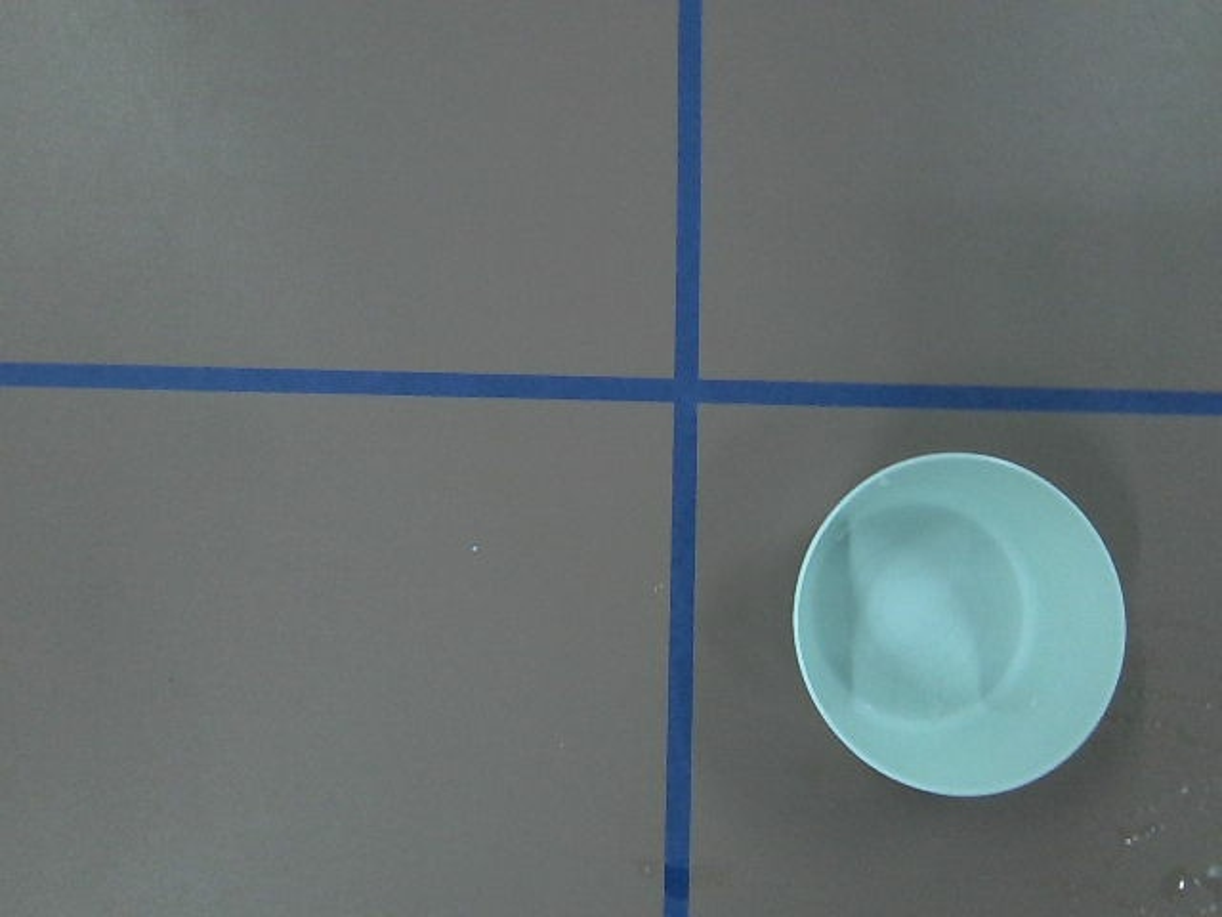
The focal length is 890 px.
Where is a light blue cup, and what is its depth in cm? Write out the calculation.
Location: (961, 602)
Opposite edges: (959, 453), (959, 795)
Size in the image = 795 - 453 = 342 px
Actual size: about 12.8 cm
Depth = focal length * actual size / size in the image = 890 * 12.8 / 342 = 33.3 cm
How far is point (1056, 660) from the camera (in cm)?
35.5
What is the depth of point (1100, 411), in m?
0.37
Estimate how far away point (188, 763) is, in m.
0.36
